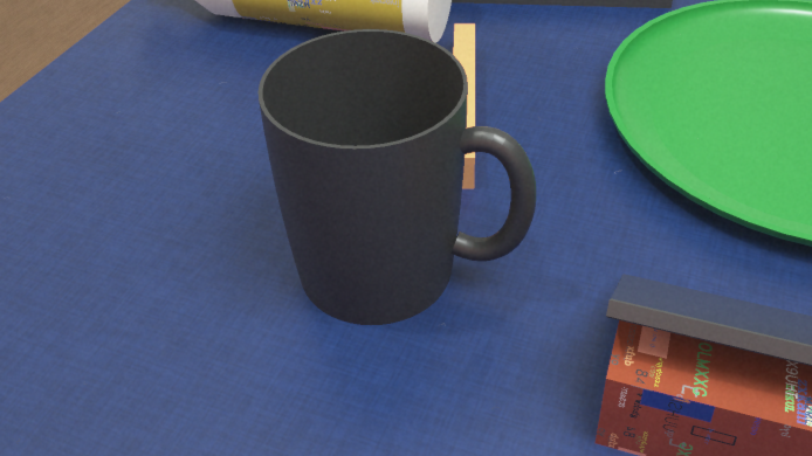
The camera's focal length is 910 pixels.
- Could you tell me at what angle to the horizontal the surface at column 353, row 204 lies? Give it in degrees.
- approx. 89 degrees
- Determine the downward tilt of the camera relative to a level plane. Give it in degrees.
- approx. 44 degrees
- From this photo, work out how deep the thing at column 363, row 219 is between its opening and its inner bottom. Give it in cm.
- approx. 9.6 centimetres
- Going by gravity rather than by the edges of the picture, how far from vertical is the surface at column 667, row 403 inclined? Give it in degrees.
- approx. 0 degrees
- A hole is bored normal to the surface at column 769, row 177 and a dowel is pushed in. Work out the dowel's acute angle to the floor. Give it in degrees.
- approx. 90 degrees
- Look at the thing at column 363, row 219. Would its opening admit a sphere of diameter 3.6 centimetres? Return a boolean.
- true
